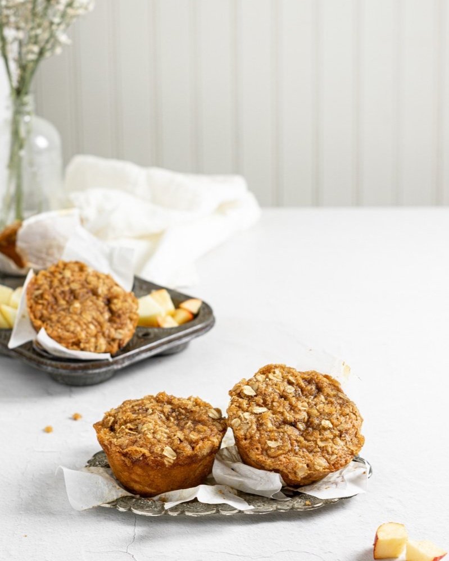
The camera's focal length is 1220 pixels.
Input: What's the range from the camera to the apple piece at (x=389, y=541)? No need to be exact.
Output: 63 centimetres
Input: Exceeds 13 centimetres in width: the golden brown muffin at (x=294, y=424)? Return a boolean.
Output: false
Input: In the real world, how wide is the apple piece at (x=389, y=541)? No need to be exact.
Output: 2 centimetres
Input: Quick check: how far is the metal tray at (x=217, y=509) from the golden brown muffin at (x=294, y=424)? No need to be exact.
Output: 7 centimetres
